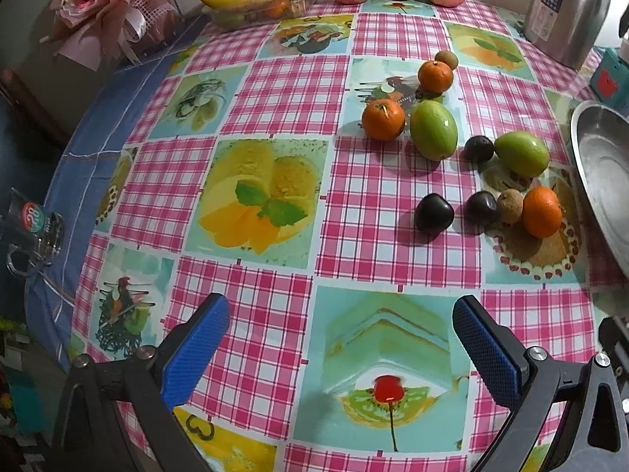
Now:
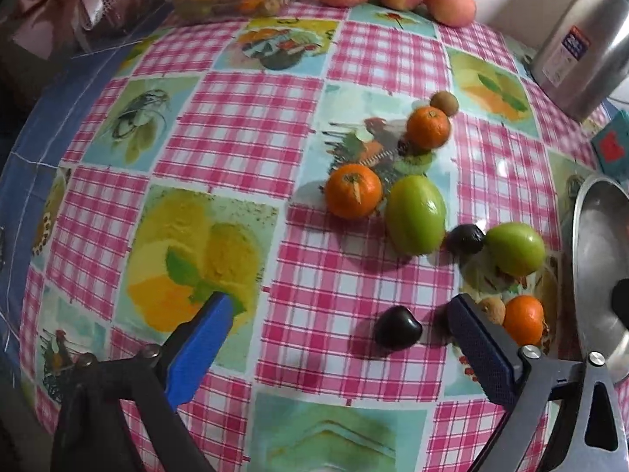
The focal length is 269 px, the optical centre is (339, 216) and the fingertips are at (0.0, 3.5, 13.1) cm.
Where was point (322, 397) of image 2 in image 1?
[376, 284]
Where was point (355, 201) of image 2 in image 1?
[386, 119]
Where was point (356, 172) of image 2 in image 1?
[383, 102]
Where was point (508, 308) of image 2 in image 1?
[525, 198]
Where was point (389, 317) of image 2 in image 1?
[425, 202]
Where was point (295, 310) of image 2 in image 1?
[348, 210]
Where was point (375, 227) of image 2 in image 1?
[406, 147]
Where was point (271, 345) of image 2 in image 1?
[330, 241]
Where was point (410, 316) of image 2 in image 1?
[442, 199]
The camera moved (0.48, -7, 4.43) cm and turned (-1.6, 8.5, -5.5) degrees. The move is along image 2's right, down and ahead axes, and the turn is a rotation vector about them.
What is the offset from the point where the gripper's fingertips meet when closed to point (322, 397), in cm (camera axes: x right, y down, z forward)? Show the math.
Same point in image 1: (376, 284)
Lens distortion: too large to triangulate
Depth ≈ 14.1 cm
Right of the camera ≈ -1.1 cm
Down from the camera ≈ 11.3 cm
From the fingertips = (right, down, depth) - fingertips = (-1.1, 11.3, 14.1) - (0.0, 3.5, 13.1) = (-1.1, 7.8, 1.0) cm
Would closing now pinch that exact spot? no
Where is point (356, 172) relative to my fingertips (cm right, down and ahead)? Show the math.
Same point in image 1: (383, 102)
Lens distortion: too large to triangulate
Depth ≈ 16.2 cm
Right of the camera = (x - centre x) * depth / focal length = (356 - 339) * 16.2 / 269 = 1.0 cm
Down from the camera = (y - centre y) * depth / focal length = (172 - 216) * 16.2 / 269 = -2.6 cm
From the fingertips = (right, down, depth) - fingertips = (1.0, -2.6, 16.2) - (0.0, 3.5, 13.1) = (1.0, -6.1, 3.1) cm
Would closing now pinch that exact spot? no
